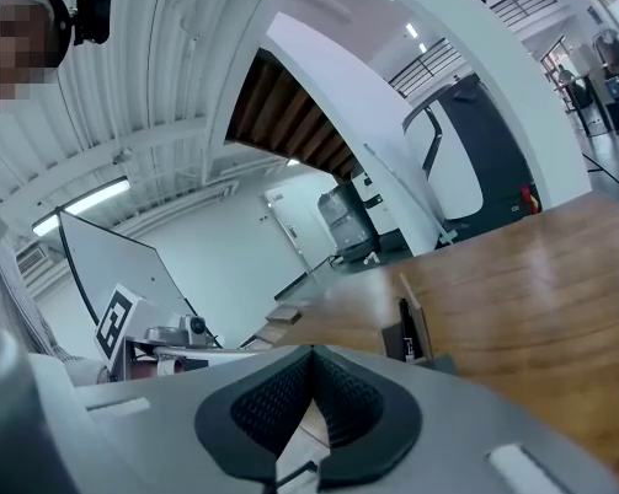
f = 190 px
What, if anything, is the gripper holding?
Nothing visible

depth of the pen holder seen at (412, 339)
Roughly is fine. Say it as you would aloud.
seven inches

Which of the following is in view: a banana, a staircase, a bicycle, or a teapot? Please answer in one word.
Staircase

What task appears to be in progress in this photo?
The gripper appears to be positioned near a small container on a wooden surface, but the exact task is unclear.

